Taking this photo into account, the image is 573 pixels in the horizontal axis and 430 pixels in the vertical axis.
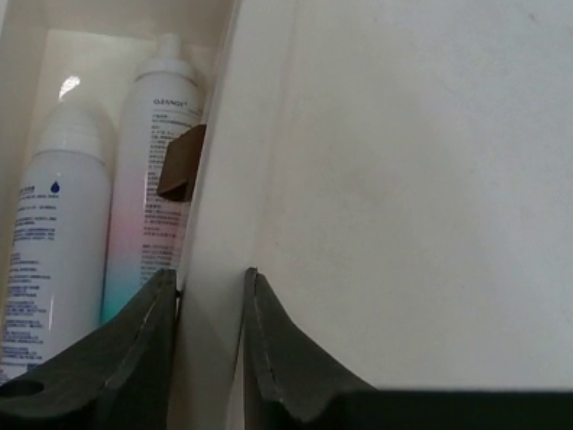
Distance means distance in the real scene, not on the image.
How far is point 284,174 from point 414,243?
1.68 inches

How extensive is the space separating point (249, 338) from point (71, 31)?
0.883 ft

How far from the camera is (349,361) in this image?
0.158 meters

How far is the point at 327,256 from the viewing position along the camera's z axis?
0.525 ft

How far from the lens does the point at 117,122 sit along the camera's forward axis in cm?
30.0

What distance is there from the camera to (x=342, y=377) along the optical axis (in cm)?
8.2

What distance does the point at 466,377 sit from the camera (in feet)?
0.549

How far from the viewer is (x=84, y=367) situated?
0.081 m

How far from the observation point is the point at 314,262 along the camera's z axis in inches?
6.25

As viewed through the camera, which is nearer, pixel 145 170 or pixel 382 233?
pixel 382 233

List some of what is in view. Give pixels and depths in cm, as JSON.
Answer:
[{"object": "box", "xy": [466, 128], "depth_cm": 17.7}]

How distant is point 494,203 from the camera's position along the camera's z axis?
0.175 m

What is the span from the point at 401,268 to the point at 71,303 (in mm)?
151

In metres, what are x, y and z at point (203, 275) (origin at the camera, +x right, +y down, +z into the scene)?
(-0.020, 0.015, 0.137)

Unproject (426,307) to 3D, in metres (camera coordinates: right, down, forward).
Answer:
(0.039, 0.026, 0.165)

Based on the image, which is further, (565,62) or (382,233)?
(565,62)

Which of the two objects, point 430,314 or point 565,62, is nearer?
point 430,314
